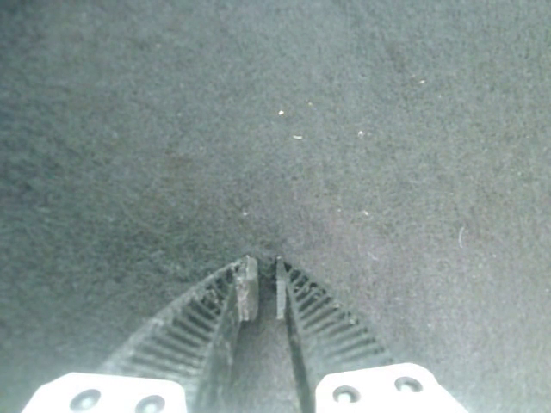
(1) Distance from camera to the spot at pixel (293, 186): does it exceed 0.2 m?
A) No
B) Yes
Solution: A
(2) In this picture, how far from the camera is the spot at pixel (343, 90)?
A) 0.068 m
B) 0.146 m
Solution: B
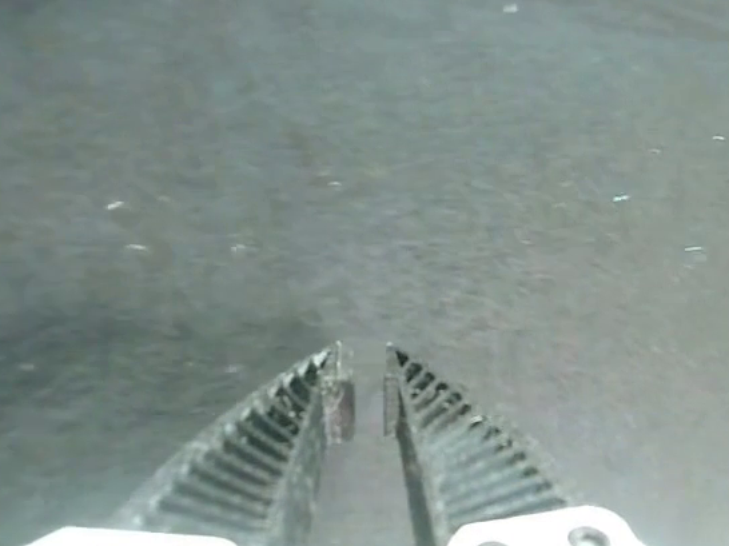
(3) Distance from camera to the spot at pixel (212, 28): does it exceed 0.09 m?
A) No
B) Yes
Solution: B
(4) In this picture, how far from the camera is the spot at pixel (612, 194)?
A) 0.195 m
B) 0.363 m
Solution: A
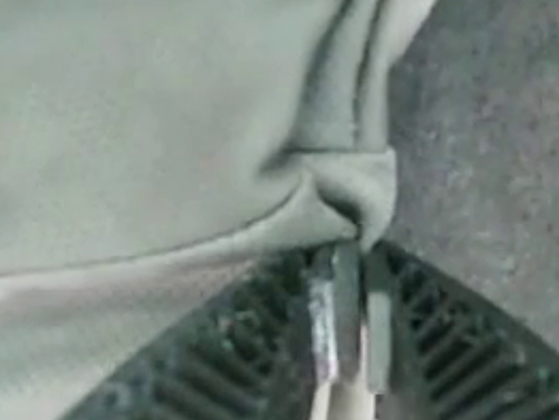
(5) Distance from camera to the spot at pixel (340, 212): does it exceed 0.09 m?
A) Yes
B) No
Solution: A
(6) In this picture, how far from the camera is the spot at pixel (240, 365)?
A) 0.040 m
B) 0.107 m
C) 0.065 m
Solution: B
